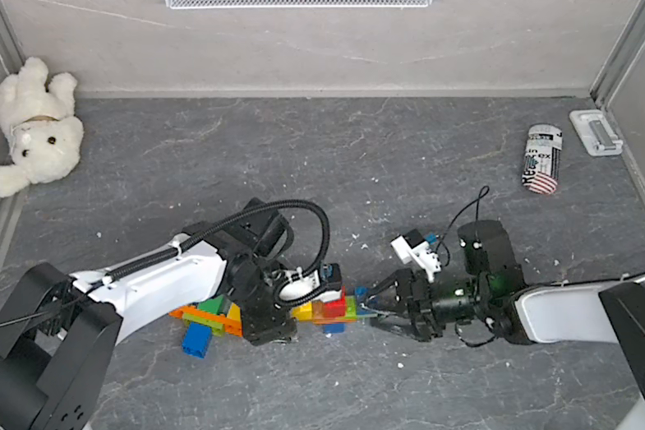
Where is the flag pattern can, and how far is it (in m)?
(543, 140), 1.112 m
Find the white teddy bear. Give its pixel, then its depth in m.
(36, 113), 1.093 m
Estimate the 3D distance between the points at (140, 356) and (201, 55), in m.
0.59
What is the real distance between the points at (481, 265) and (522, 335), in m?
0.11
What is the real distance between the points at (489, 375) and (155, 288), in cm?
56.2
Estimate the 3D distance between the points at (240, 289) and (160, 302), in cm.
15.1
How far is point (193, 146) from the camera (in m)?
1.15
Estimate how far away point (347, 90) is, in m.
1.26
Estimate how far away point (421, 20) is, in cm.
114.2
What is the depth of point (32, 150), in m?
1.05
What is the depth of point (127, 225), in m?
1.04
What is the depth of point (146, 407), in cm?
84.7
